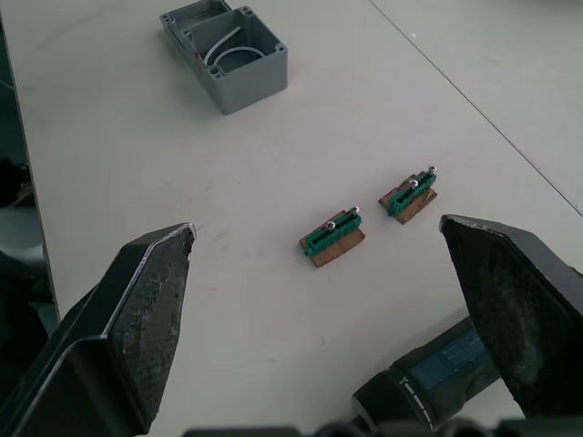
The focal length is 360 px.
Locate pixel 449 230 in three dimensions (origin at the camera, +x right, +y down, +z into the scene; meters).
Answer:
(0.045, 0.005, 0.100)

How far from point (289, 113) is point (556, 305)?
0.308 meters

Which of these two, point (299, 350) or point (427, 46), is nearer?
point (299, 350)

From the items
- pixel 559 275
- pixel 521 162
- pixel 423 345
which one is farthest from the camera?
pixel 521 162

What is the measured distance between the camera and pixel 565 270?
0.065m

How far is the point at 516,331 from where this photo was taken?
0.071 meters

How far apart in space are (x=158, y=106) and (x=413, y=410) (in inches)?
13.12

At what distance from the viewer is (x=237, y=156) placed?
1.056 feet

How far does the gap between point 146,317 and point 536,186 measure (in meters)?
0.333

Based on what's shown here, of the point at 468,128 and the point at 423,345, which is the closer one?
the point at 423,345

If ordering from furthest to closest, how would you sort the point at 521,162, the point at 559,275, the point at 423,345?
the point at 521,162, the point at 423,345, the point at 559,275

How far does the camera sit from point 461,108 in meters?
0.345

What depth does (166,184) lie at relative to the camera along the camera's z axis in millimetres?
310

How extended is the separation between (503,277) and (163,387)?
0.078 metres

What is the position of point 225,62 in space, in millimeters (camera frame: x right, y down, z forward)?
(-65, -155, 361)

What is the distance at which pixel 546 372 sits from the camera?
6.3 cm

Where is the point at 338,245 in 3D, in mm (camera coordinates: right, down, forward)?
(36, 23, 264)

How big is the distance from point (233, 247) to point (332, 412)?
135mm

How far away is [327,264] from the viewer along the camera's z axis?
0.270 meters

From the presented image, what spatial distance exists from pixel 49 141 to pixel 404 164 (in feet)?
1.089

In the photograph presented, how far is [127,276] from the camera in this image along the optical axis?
0.068 meters

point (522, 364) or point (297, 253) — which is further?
point (297, 253)

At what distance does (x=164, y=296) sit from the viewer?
3.14 inches
